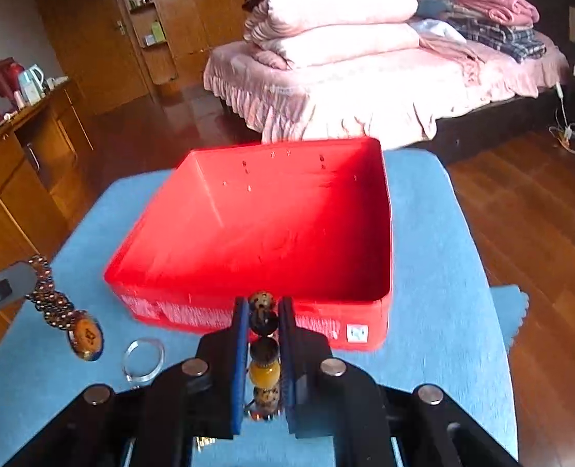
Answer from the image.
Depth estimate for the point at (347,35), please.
~989 millimetres
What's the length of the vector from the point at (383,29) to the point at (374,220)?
~1086 millimetres
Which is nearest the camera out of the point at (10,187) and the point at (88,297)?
The point at (88,297)
